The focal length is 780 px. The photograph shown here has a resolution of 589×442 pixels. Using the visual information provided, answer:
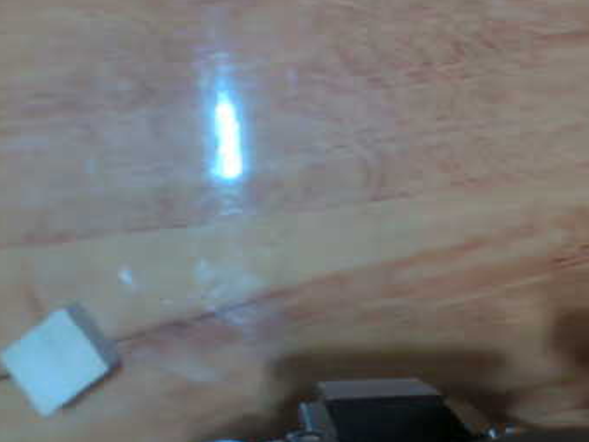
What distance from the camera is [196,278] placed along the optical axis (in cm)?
32.4

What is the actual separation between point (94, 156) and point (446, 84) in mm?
150

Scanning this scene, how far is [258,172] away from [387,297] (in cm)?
7.5

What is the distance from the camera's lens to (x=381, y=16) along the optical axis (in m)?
0.331

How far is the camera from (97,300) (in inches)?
12.64

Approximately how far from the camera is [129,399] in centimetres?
32.0

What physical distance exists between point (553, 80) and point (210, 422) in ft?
0.661

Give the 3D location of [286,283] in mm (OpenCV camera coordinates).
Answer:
(-3, 26, 326)

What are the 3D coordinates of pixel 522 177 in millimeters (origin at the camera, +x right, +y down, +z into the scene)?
(95, -18, 333)

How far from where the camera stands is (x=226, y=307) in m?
0.324

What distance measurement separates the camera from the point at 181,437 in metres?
0.321

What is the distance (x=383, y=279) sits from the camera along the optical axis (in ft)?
1.077

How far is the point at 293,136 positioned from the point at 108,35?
0.088 meters

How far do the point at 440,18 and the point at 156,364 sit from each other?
186 mm

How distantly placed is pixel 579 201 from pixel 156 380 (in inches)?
7.52

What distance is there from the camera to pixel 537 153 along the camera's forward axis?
1.095 feet

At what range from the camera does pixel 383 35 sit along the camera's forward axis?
33.1cm

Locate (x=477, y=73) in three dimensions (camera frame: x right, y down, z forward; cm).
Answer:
(7.6, -6.1, 33.3)
